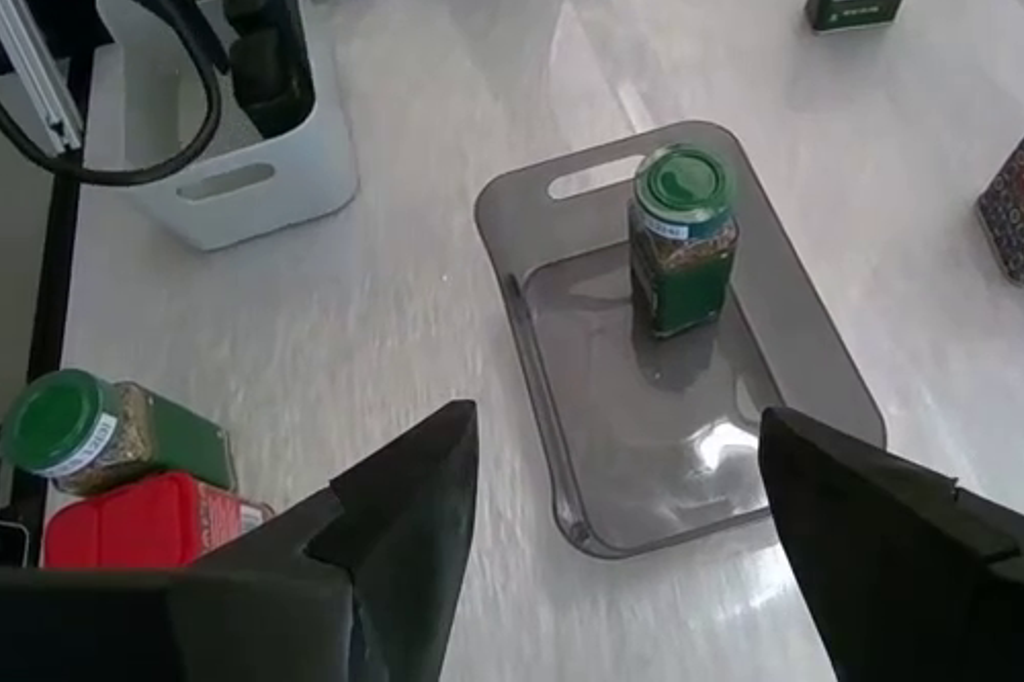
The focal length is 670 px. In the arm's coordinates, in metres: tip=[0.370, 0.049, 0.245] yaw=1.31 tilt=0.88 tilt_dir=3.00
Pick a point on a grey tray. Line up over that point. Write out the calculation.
Grey tray: at (646, 404)
Going straight down, the gripper lands at: (645, 604)
Error right in the image ~ 0.006 m
Error up in the image ~ 0.101 m
Image right, in the arm's axes = (cos(yaw), sin(yaw)) = (cos(1.31), sin(1.31)) = (0.258, 0.966)
Image up, in the arm's axes = (-sin(yaw), cos(yaw)) = (-0.966, 0.258)
Move = error right * image right + error up * image up = 0.006 * (0.258, 0.966) + 0.101 * (-0.966, 0.258) = (-0.096, 0.032) m
Goal = tip + move = (0.370, 0.049) + (-0.096, 0.032) = (0.274, 0.081) m
Length of the move = sqrt((-0.096)**2 + 0.032**2) = 0.101 m
Lined up already (within 0.02 m)? 0.101 >= 0.02, so no
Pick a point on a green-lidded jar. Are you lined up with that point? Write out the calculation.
Green-lidded jar: at (95, 433)
Going straight down, the gripper lands at: (645, 604)
Error right in the image ~ -0.226 m
Error up in the image ~ 0.057 m
Image right, in the arm's axes = (cos(yaw), sin(yaw)) = (cos(1.31), sin(1.31)) = (0.258, 0.966)
Image up, in the arm's axes = (-sin(yaw), cos(yaw)) = (-0.966, 0.258)
Move = error right * image right + error up * image up = -0.226 * (0.258, 0.966) + 0.057 * (-0.966, 0.258) = (-0.113, -0.204) m
Goal = tip + move = (0.370, 0.049) + (-0.113, -0.204) = (0.257, -0.155) m
Length of the move = sqrt((-0.113)**2 + (-0.204)**2) = 0.233 m
Lined up (within 0.02 m)? 0.233 >= 0.02, so no
